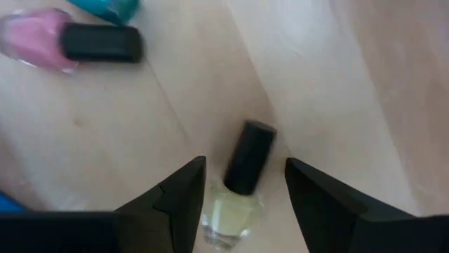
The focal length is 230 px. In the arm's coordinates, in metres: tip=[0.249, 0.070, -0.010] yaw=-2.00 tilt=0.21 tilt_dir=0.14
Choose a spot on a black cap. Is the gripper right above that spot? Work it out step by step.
Black cap: at (238, 186)
Where the gripper would land: (245, 165)
Offset right in the image: about -0.003 m
Offset up in the image: about -0.007 m
Image right, in the arm's axes = (cos(yaw), sin(yaw)) = (cos(-2.00), sin(-2.00)) = (-0.416, -0.909)
Image up, in the arm's axes = (-sin(yaw), cos(yaw)) = (0.909, -0.416)
Move = offset right * image right + offset up * image up = -0.003 * (-0.416, -0.909) + (-0.007) * (0.909, -0.416) = (-0.005, 0.006) m
Target = tip + move = (0.249, 0.070) + (-0.005, 0.006) = (0.244, 0.076) m
Distance to move = sqrt((-0.005)^2 + 0.006^2) = 0.008 m
Lined up (within 0.02 m)? 0.008 < 0.02, so yes
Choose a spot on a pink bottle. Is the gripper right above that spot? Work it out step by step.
Pink bottle: at (35, 39)
Where the gripper would land: (245, 165)
Offset right in the image: about -0.090 m
Offset up in the image: about 0.058 m
Image right, in the arm's axes = (cos(yaw), sin(yaw)) = (cos(-2.00), sin(-2.00)) = (-0.416, -0.909)
Image up, in the arm's axes = (-sin(yaw), cos(yaw)) = (0.909, -0.416)
Move = offset right * image right + offset up * image up = -0.090 * (-0.416, -0.909) + 0.058 * (0.909, -0.416) = (0.090, 0.058) m
Target = tip + move = (0.249, 0.070) + (0.090, 0.058) = (0.339, 0.128) m
Distance to move = sqrt(0.090^2 + 0.058^2) = 0.107 m
Lined up (within 0.02 m)? 0.107 >= 0.02, so no
